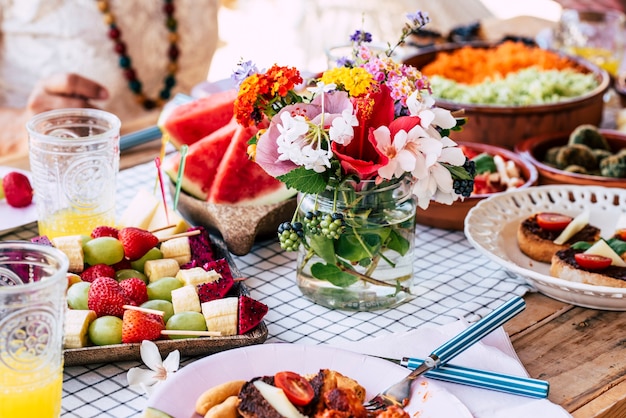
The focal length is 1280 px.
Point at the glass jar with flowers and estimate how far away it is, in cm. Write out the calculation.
Pixel: (354, 168)
Edge pixels: (352, 36), (376, 308)
Span in pixels = sqrt((376 - 352)^2 + (308 - 36)^2) = 273 px
True span: about 24.0 cm
Distance from the camera = focal length * true span / span in pixels = 1280 * 24.0 / 273 = 112.5 cm
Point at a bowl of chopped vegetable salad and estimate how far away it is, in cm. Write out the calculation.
Pixel: (512, 89)
Edge pixels: (404, 61), (602, 101)
Span in pixels = sqrt((602 - 404)^2 + (101 - 61)^2) = 202 px
True span: about 25.7 cm
Distance from the camera = focal length * true span / span in pixels = 1280 * 25.7 / 202 = 162.9 cm
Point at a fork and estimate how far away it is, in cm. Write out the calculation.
Pixel: (446, 354)
Edge pixels: (370, 410), (520, 298)
Span in pixels = sqrt((520 - 370)^2 + (410 - 298)^2) = 187 px
True span: about 15.9 cm
Distance from the camera = focal length * true span / span in pixels = 1280 * 15.9 / 187 = 108.8 cm
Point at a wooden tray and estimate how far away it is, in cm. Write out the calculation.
Pixel: (180, 343)
Edge pixels: (66, 365), (264, 323)
Span in pixels = sqrt((264 - 66)^2 + (365 - 323)^2) = 202 px
True span: about 17.2 cm
Distance from the camera = focal length * true span / span in pixels = 1280 * 17.2 / 202 = 109.0 cm
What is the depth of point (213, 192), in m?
1.32
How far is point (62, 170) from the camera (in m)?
1.23
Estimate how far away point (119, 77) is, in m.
1.86
